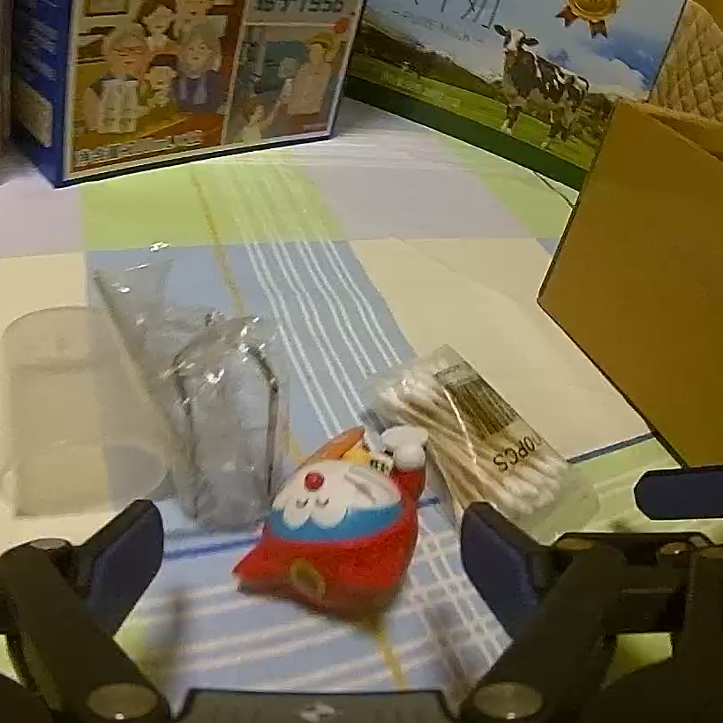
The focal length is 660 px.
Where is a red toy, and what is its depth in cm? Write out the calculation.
Position in the image: (335, 544)
Edge pixels: (277, 495), (417, 531)
Apparent size = √((417 − 277)² + (531 − 495)²) = 145 px
Physical size ≈ 4.3 cm
Depth = focal length × physical size ÷ apparent size = 660 × 4.3 ÷ 145 = 19.6 cm
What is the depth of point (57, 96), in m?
0.323
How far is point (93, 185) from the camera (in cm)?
36.8
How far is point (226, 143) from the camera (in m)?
0.425
